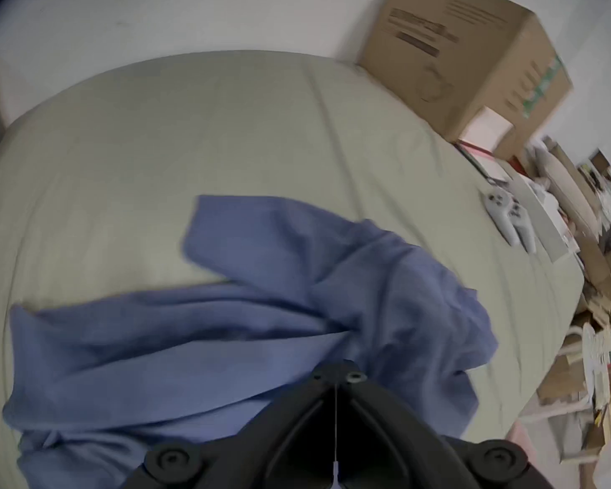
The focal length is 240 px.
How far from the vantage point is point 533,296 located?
0.307 metres

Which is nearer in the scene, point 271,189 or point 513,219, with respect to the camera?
point 271,189

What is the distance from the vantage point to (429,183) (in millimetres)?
386

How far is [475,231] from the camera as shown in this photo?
349mm

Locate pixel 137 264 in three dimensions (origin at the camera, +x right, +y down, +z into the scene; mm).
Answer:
(-168, 16, 201)

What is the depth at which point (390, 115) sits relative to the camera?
0.531 m

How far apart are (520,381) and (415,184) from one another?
36.3cm

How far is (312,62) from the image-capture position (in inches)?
26.65

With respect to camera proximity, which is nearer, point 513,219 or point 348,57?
point 513,219

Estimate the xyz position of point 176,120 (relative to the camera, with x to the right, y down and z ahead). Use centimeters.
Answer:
(-22.3, -21.1, 33.7)

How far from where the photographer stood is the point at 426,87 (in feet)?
1.896

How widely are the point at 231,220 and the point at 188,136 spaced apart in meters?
0.185

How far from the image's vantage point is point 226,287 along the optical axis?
204mm

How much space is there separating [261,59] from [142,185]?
608 mm

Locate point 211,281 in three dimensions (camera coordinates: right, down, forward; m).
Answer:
(-0.088, 0.032, 0.210)

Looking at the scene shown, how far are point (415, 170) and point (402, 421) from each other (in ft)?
1.418

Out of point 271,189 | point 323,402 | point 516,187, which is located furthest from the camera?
point 516,187

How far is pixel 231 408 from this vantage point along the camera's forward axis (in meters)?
0.148

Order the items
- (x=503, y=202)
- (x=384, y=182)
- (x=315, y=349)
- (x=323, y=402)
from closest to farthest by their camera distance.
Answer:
(x=323, y=402) < (x=315, y=349) < (x=384, y=182) < (x=503, y=202)

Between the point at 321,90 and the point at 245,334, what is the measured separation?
0.570m

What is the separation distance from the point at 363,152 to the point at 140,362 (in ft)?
1.353

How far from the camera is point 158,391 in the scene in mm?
134

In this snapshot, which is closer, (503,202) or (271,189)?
(271,189)
